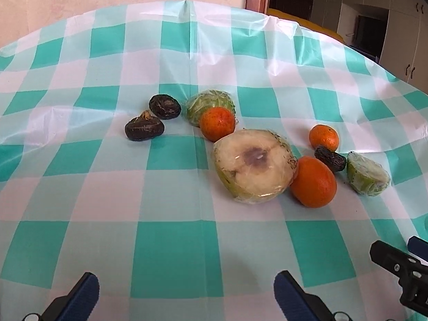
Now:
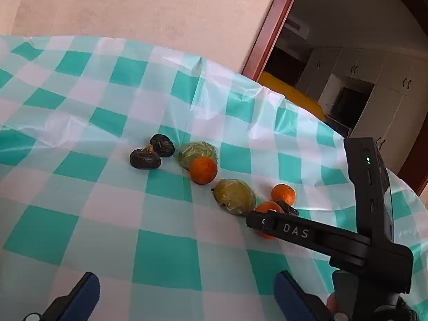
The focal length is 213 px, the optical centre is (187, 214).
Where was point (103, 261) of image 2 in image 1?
[96, 274]
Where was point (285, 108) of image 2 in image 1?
[302, 36]
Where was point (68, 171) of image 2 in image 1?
[58, 168]
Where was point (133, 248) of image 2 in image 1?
[132, 249]
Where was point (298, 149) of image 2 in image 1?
[330, 81]
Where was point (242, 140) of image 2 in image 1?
[261, 79]
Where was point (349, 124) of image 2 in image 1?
[374, 53]
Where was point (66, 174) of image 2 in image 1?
[56, 173]
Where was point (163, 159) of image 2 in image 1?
[167, 122]
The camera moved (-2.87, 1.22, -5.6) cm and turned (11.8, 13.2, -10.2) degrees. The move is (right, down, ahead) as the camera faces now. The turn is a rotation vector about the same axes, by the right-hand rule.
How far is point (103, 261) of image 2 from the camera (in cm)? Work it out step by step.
In image 1: (96, 274)
Lens distortion: too large to triangulate
Depth ≈ 15.7 cm
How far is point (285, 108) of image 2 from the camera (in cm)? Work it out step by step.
In image 1: (302, 36)
Lens distortion: too large to triangulate
Depth ≈ 37.9 cm
